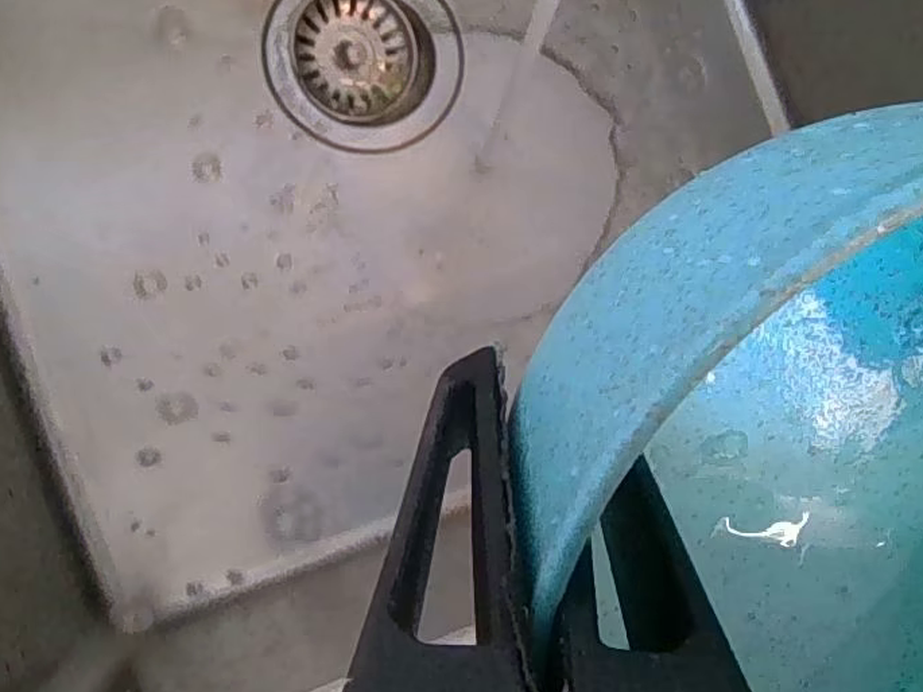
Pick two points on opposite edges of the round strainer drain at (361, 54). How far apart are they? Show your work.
Real size ~ 12.0 cm
Edges: (264, 54), (461, 54)
Size in pixels = 461 - 264 = 197 px
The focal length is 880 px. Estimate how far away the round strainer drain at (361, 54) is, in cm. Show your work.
Distance from the camera = focal length * real size / size in pixels = 880 * 12.0 / 197 = 53.6 cm
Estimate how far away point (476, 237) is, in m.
0.531
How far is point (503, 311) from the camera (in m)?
0.529
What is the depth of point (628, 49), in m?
0.554
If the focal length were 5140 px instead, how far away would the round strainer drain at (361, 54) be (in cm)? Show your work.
Distance from the camera = focal length * real size / size in pixels = 5140 * 12.0 / 197 = 313.1 cm
